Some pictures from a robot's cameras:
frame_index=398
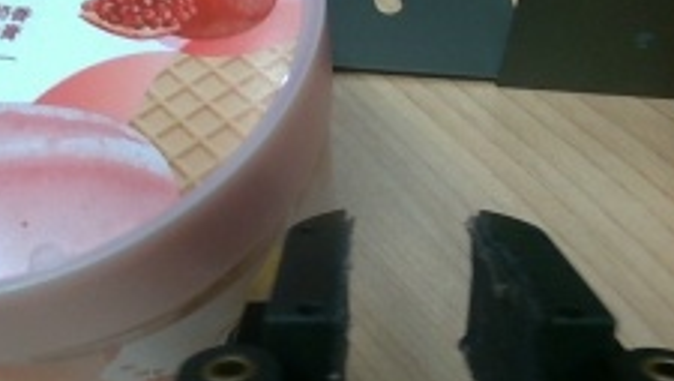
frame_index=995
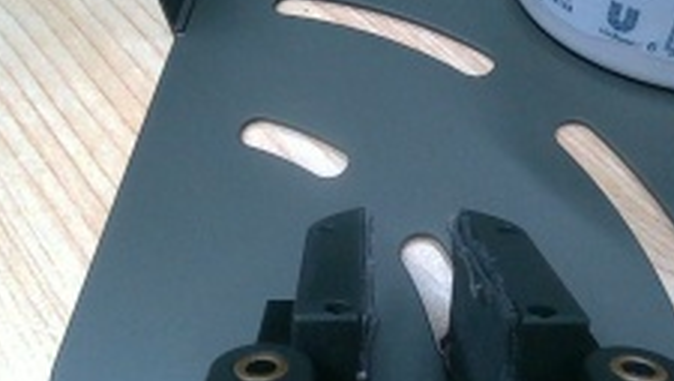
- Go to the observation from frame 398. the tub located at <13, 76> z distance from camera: 9 cm
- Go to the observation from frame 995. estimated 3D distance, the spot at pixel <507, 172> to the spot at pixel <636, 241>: 3 cm
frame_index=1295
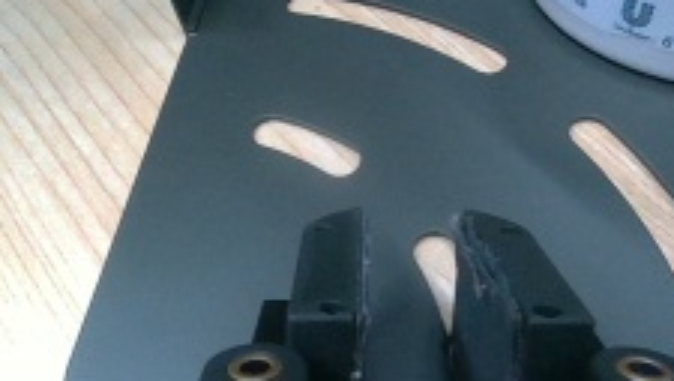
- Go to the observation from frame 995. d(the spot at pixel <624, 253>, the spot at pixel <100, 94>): 12 cm
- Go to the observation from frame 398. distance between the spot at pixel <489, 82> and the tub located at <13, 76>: 12 cm
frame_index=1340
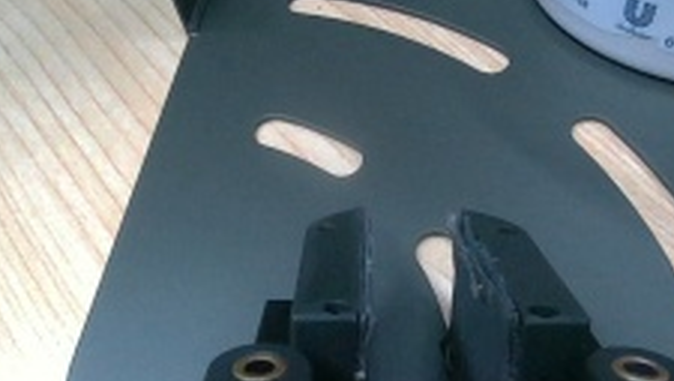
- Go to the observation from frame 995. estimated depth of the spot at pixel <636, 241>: 11 cm
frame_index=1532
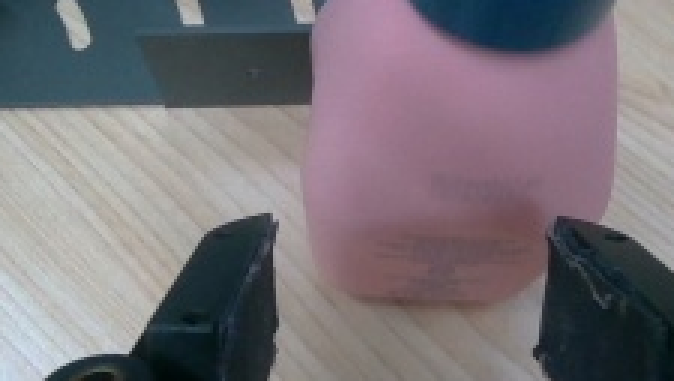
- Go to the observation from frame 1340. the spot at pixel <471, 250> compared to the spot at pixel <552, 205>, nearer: the spot at pixel <471, 250>
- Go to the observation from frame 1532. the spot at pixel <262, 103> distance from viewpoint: 22 cm
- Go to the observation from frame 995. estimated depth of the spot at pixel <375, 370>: 10 cm
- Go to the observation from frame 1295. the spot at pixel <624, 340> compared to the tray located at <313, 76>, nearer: the spot at pixel <624, 340>
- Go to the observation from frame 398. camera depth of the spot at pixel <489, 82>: 18 cm
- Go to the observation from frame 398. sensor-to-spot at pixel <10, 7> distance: 10 cm
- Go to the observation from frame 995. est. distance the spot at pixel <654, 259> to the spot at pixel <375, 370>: 5 cm
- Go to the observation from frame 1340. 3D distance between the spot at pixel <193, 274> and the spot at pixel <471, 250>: 6 cm
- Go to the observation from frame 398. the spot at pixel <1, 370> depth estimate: 9 cm
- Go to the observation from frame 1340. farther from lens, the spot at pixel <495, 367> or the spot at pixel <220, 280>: the spot at pixel <220, 280>
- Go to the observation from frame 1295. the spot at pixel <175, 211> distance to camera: 13 cm
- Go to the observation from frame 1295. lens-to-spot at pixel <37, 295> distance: 13 cm
